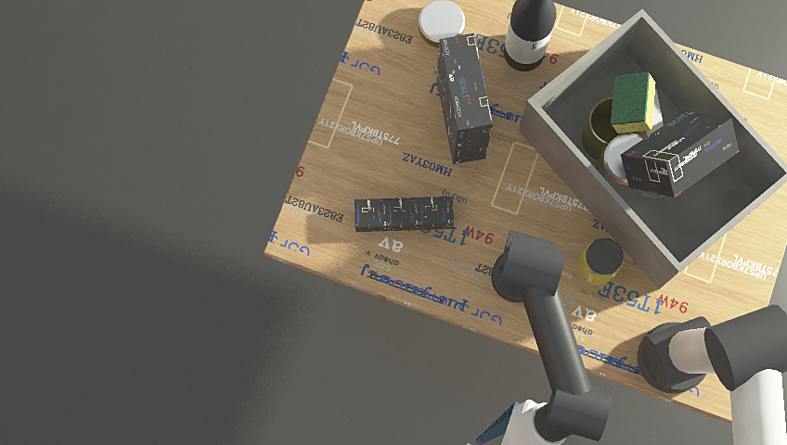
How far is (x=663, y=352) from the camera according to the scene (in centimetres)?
205.8

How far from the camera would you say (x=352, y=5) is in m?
3.15

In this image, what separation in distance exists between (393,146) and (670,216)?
0.51 metres

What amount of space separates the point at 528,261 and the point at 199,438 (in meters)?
1.44

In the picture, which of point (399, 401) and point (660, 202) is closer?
point (660, 202)

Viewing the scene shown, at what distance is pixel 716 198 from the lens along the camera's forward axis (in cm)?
225.8

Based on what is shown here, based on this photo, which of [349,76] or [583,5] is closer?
[349,76]

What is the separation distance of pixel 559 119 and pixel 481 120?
26.6 cm

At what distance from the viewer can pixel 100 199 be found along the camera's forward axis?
3.04 metres

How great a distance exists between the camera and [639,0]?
3145 millimetres

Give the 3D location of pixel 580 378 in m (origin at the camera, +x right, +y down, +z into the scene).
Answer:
(0.253, 0.212, 1.708)

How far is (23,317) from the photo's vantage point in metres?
2.98

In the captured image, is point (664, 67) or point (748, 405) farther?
point (664, 67)

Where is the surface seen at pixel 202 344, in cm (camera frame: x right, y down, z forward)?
(-44.7, 28.6, 295.9)

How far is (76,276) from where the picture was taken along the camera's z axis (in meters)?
3.00

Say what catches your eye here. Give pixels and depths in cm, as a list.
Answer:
- can (440, 21): 230.4 cm
- box (404, 214): 222.1 cm

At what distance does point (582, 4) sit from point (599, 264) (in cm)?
118.8

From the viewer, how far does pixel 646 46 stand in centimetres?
222.9
